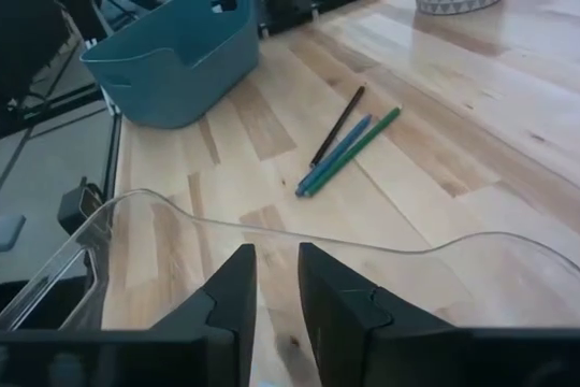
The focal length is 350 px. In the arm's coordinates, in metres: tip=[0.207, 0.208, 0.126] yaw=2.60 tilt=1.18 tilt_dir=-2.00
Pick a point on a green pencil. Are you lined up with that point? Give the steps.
Green pencil: pixel (385, 123)
Where the gripper would land, going straight down: below the picture
Error right in the picture ≈ 0.109 m
Error up in the picture ≈ 0.270 m
Picture right, in the arm's axes = (cos(yaw), sin(yaw)) = (cos(2.60), sin(2.60)) = (-0.857, 0.516)
Picture up, in the arm's axes = (-sin(yaw), cos(yaw)) = (-0.516, -0.857)
Move = error right * picture right + error up * picture up = 0.109 * (-0.857, 0.516) + 0.270 * (-0.516, -0.857) = (-0.233, -0.175) m
Goal = tip + move = (0.207, 0.208) + (-0.233, -0.175) = (-0.026, 0.033) m
Distance to move = sqrt((-0.233)^2 + (-0.175)^2) = 0.291 m
Lined up (within 0.02 m)? 0.291 >= 0.02, so no
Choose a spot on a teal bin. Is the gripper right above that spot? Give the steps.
Teal bin: pixel (170, 63)
Where the gripper would land, going straight down: below the picture
Error right in the picture ≈ -0.128 m
Error up in the picture ≈ 0.369 m
Picture right, in the arm's axes = (cos(yaw), sin(yaw)) = (cos(2.60), sin(2.60)) = (-0.857, 0.516)
Picture up, in the arm's axes = (-sin(yaw), cos(yaw)) = (-0.516, -0.857)
Move = error right * picture right + error up * picture up = -0.128 * (-0.857, 0.516) + 0.369 * (-0.516, -0.857) = (-0.081, -0.382) m
Goal = tip + move = (0.207, 0.208) + (-0.081, -0.382) = (0.126, -0.174) m
Distance to move = sqrt((-0.081)^2 + (-0.382)^2) = 0.390 m
Lined up (within 0.02 m)? 0.390 >= 0.02, so no
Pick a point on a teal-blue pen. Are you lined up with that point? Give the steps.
Teal-blue pen: pixel (363, 124)
Where the gripper would land, going straight down: below the picture
Error right in the picture ≈ 0.087 m
Error up in the picture ≈ 0.278 m
Picture right, in the arm's axes = (cos(yaw), sin(yaw)) = (cos(2.60), sin(2.60)) = (-0.857, 0.516)
Picture up, in the arm's axes = (-sin(yaw), cos(yaw)) = (-0.516, -0.857)
Move = error right * picture right + error up * picture up = 0.087 * (-0.857, 0.516) + 0.278 * (-0.516, -0.857) = (-0.218, -0.193) m
Goal = tip + move = (0.207, 0.208) + (-0.218, -0.193) = (-0.011, 0.015) m
Distance to move = sqrt((-0.218)^2 + (-0.193)^2) = 0.291 m
Lined up (within 0.02 m)? 0.291 >= 0.02, so no
